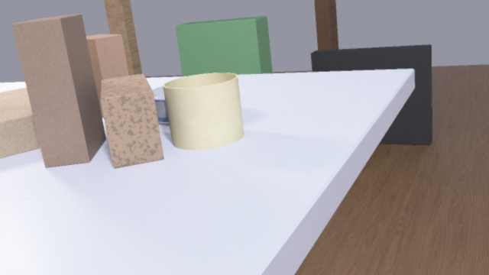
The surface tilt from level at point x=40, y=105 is 90°.
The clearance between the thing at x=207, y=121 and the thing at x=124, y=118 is 1.2 cm.
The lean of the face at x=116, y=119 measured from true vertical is 0°.
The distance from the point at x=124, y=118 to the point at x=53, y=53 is 8.5 cm.
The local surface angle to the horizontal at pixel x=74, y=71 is 89°.
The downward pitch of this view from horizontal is 16°.
